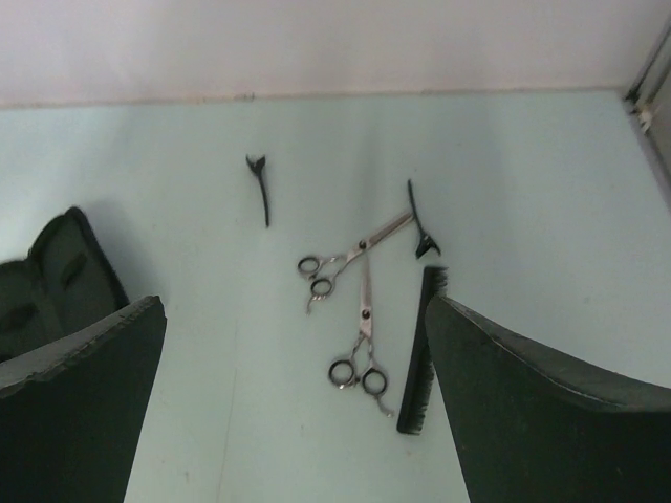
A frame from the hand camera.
What's the forward offset of the thin black clip at [260, 187] from the fingertips along the tool axis? 13.6 inches.
From the wrist camera, does the thin black clip at [260, 187] show up left or right of the gripper? Left.
